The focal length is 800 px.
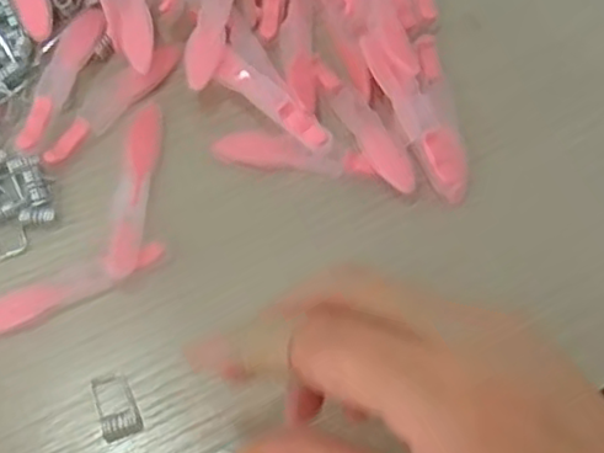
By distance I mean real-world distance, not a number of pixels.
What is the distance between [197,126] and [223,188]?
0.033 meters

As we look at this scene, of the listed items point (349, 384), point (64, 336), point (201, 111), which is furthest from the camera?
point (201, 111)

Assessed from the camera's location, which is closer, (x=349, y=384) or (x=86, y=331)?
(x=349, y=384)

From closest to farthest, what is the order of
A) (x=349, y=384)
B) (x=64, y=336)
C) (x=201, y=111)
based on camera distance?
(x=349, y=384)
(x=64, y=336)
(x=201, y=111)

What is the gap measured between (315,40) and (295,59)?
2.5 centimetres

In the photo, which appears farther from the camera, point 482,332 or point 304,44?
point 304,44

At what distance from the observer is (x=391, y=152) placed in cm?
32.9

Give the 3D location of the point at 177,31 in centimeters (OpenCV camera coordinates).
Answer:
(-5.7, -9.0, 36.6)

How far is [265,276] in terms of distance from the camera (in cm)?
31.4

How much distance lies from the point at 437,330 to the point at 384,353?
18 millimetres

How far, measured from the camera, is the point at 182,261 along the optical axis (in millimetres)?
314

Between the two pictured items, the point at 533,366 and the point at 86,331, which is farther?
the point at 86,331

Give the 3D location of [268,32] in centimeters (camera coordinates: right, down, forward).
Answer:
(-1.5, -8.8, 36.3)

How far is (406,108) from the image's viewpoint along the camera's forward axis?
331 mm

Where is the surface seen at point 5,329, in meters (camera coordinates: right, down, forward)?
(-0.114, 0.039, 0.303)

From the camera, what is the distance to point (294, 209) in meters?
0.324

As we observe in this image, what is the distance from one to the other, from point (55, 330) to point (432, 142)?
166 millimetres

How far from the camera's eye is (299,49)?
13.77 inches

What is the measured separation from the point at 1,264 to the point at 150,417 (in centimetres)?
8.8

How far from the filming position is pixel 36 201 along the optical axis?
32.2 centimetres

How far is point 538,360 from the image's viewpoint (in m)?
0.221

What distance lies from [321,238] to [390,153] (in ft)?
0.150

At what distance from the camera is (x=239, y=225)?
0.323m
